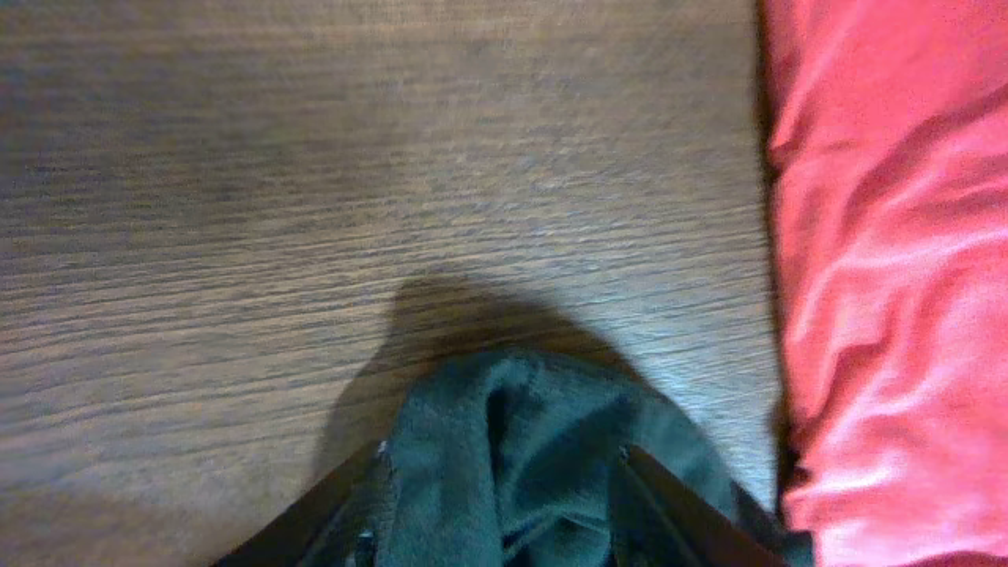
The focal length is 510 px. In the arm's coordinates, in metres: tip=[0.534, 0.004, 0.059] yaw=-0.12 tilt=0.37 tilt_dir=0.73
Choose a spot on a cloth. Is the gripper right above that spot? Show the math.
Cloth: at (887, 77)
Going straight down, the gripper lands at: (460, 391)
Error right in the image ≈ 0.142 m
Error up in the image ≈ 0.091 m
Image right, in the arm's axes = (cos(yaw), sin(yaw)) = (cos(-0.12), sin(-0.12)) = (0.993, -0.120)
Image up, in the arm's axes = (-sin(yaw), cos(yaw)) = (0.120, 0.993)
Move = error right · image right + error up · image up = 0.142 · (0.993, -0.120) + 0.091 · (0.120, 0.993) = (0.152, 0.073) m
Goal = tip + move = (0.534, 0.004) + (0.152, 0.073) = (0.686, 0.077) m
Length of the move = √(0.152² + 0.073²) = 0.169 m
Lined up (within 0.02 m)? 0.169 ≥ 0.02, so no
